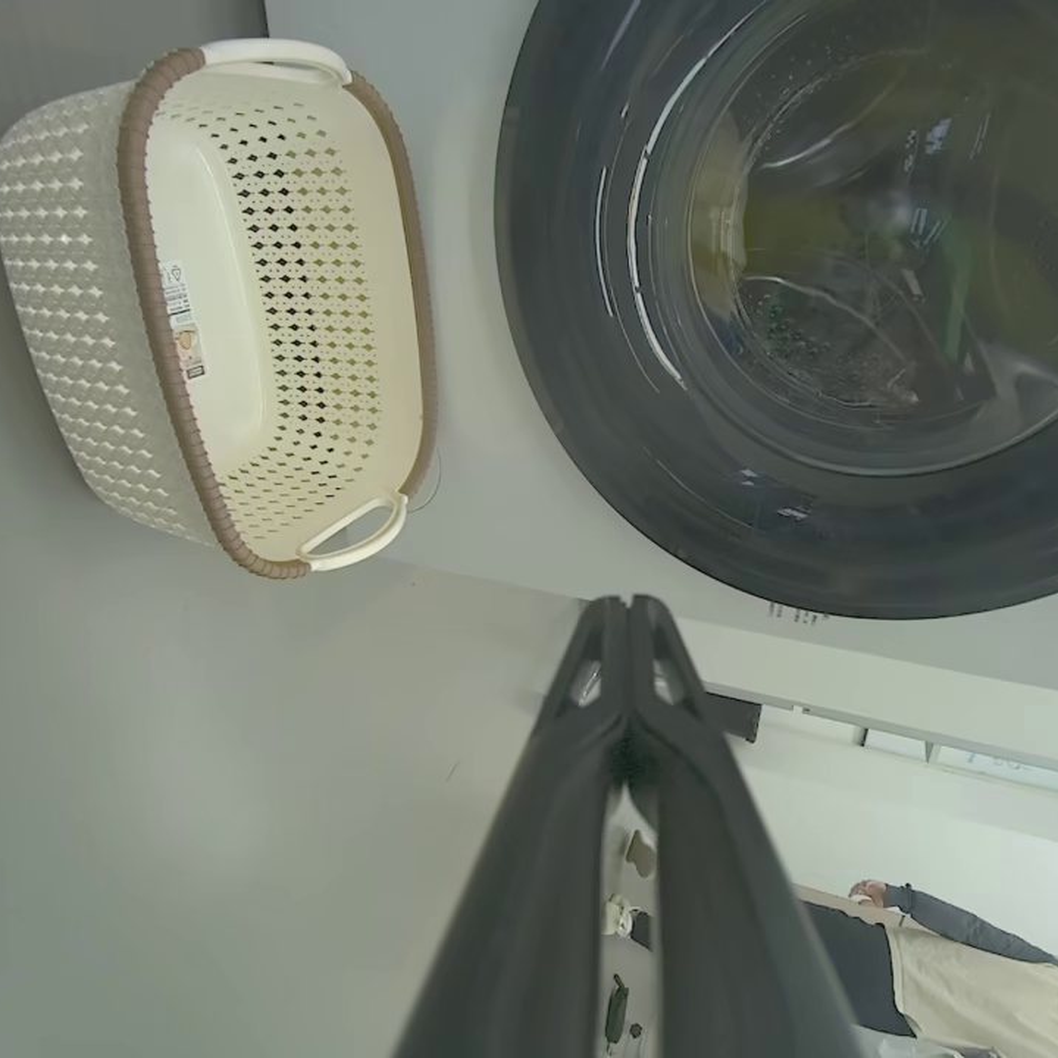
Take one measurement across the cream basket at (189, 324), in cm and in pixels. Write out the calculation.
True size ~ 23.9 cm
Endpoints: (33, 359), (423, 272)
Apparent size = sqrt((423 - 33)**2 + (359 - 272)**2) = 400 px
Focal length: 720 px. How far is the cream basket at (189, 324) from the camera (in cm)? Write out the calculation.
Depth = focal length * true size / apparent size = 720 * 23.9 / 400 = 43.0 cm
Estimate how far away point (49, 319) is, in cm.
33.5
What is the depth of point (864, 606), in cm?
47.8
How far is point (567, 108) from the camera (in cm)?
42.1
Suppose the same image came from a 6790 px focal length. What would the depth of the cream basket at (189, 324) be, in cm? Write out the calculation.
Depth = focal length * true size / apparent size = 6790 * 23.9 / 400 = 405.7 cm
